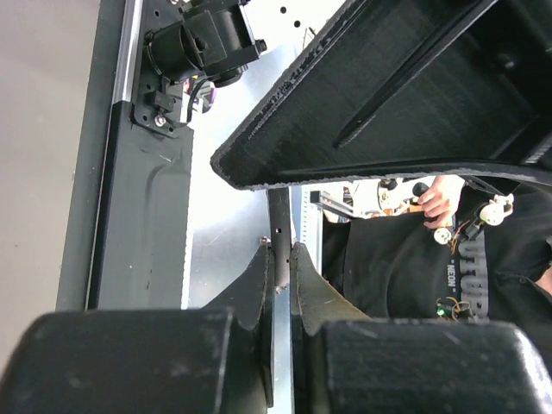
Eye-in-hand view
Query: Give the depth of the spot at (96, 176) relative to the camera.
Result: 36.0 centimetres
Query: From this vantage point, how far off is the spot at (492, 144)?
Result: 9.2 centimetres
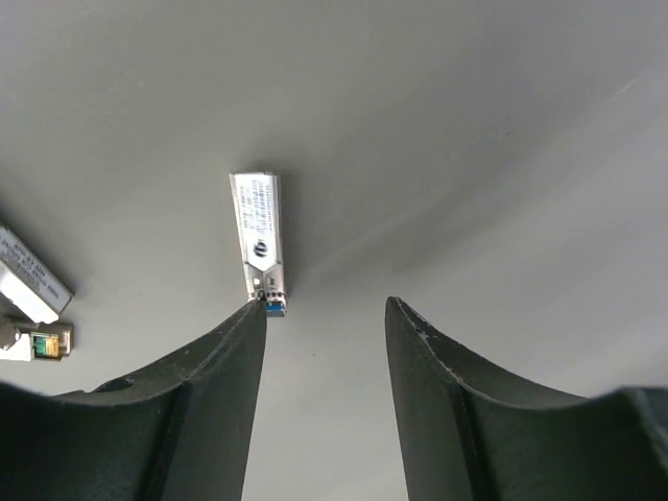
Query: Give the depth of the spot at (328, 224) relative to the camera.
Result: 14.5 centimetres
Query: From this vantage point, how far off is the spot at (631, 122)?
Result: 13.8 centimetres
